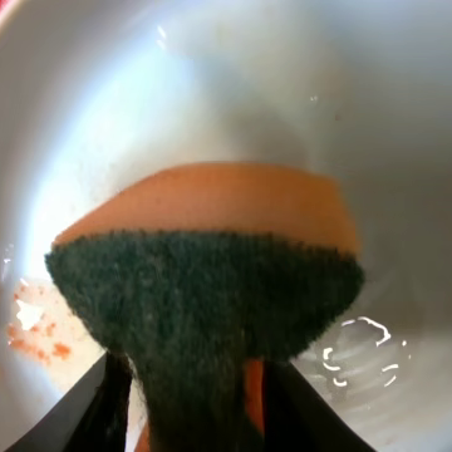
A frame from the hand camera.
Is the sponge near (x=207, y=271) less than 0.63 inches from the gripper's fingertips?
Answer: no
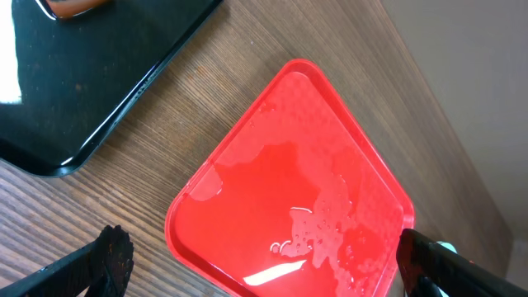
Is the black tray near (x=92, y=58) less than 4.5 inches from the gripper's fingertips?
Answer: no
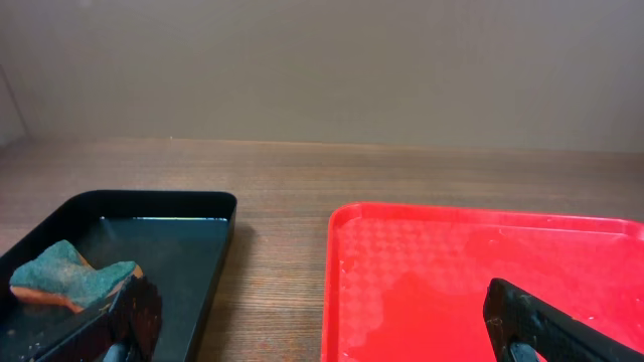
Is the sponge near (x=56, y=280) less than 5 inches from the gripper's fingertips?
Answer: no
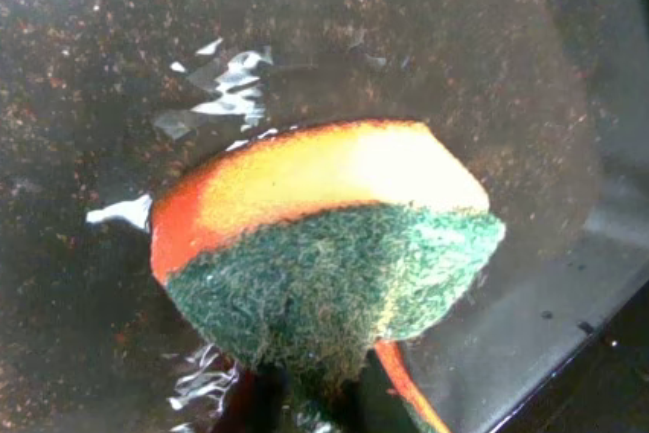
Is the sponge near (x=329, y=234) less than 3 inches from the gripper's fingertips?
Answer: yes
